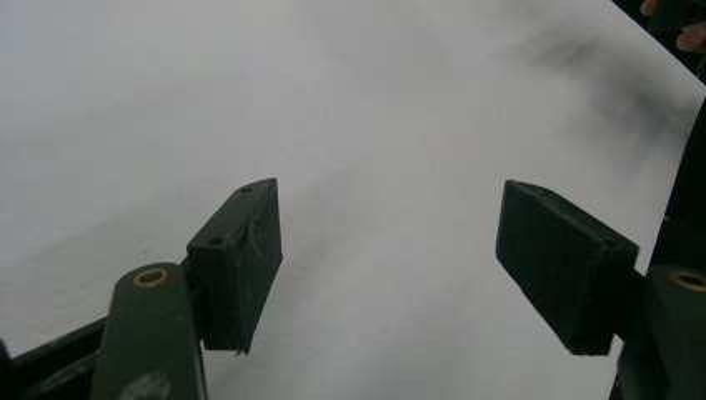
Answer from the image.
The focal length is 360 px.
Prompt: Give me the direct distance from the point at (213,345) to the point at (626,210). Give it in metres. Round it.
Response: Measured point to point, the point at (213,345) and the point at (626,210) are 0.29 m apart.

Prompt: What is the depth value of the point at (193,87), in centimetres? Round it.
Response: The camera sees the point at (193,87) at a depth of 17 cm.

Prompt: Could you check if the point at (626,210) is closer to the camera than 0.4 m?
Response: Yes

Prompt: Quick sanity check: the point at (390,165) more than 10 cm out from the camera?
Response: Yes

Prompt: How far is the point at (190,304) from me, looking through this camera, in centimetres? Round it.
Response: From the viewpoint of this photo, the point at (190,304) is 6 cm away.

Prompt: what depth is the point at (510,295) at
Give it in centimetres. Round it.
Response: The point at (510,295) is at a depth of 19 cm.

